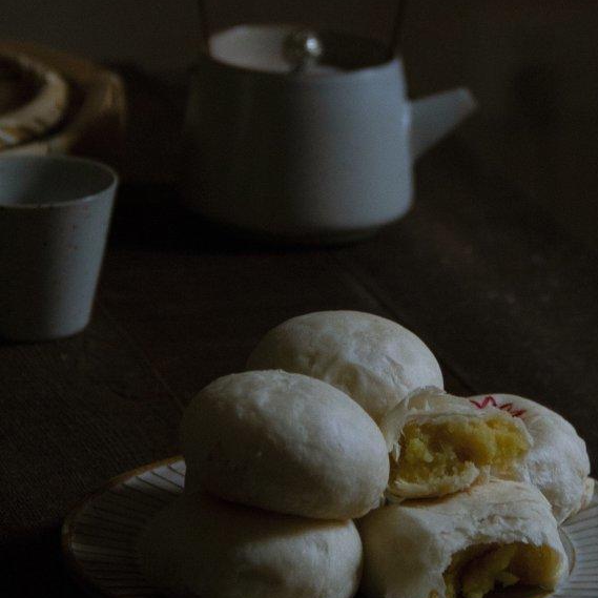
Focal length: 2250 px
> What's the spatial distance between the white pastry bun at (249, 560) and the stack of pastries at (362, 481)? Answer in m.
About 0.045 m apart.
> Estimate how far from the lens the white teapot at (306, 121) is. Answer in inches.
It's 47.5 in away.
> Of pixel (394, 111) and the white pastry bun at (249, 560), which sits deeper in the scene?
Pixel (394, 111).
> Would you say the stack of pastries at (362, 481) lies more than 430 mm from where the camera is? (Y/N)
Y.
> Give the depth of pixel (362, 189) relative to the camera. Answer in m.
About 1.221 m from the camera.
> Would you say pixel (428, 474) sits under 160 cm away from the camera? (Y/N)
Y.
